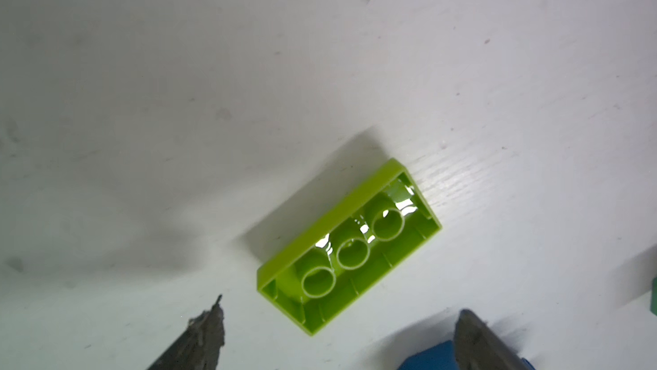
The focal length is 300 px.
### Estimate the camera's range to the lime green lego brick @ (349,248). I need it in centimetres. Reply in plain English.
It's about 11.6 cm away.

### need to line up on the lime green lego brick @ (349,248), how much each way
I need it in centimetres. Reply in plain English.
Slide 0.4 cm right and 0.6 cm up.

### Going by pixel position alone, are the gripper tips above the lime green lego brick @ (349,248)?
No.

